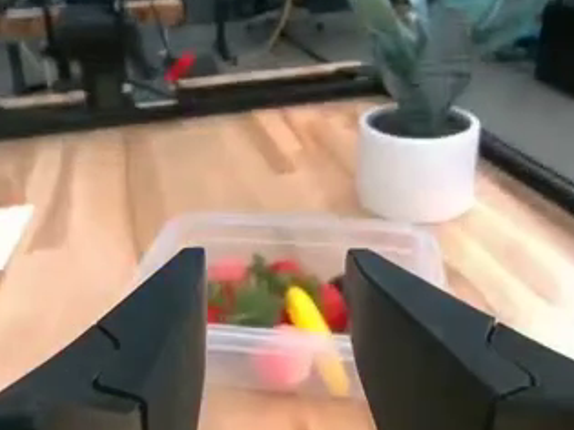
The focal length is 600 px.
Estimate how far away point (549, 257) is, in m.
0.432
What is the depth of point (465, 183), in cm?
49.5
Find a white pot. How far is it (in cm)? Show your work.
Pixel: (416, 172)
Edges: (358, 159), (476, 169)
Size in the image = sqrt((476 - 358)**2 + (169 - 159)**2) = 118 px
Physical size ~ 9.9 cm
Depth = focal length * physical size / size in the image = 600 * 9.9 / 118 = 50.3 cm
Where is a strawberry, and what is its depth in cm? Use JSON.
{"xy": [332, 303], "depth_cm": 35.3}
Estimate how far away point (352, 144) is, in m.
0.652
